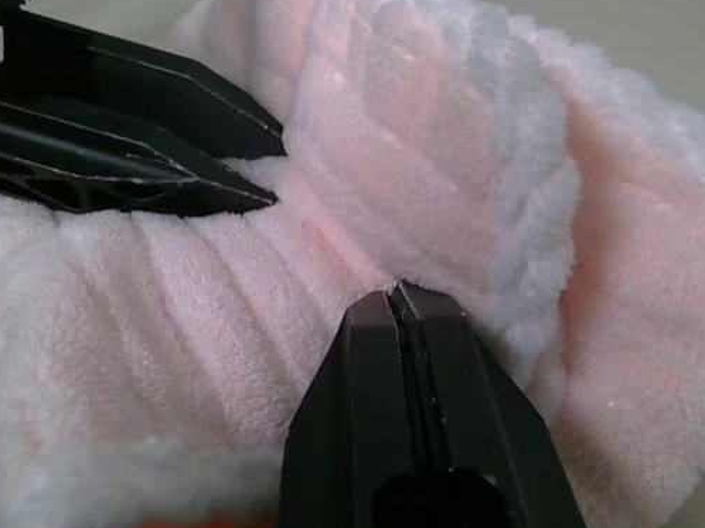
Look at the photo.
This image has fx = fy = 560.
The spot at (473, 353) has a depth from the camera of 69 millimeters.
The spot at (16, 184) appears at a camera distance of 112 millimeters.
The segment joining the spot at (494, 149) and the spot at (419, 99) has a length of 16 millimeters.
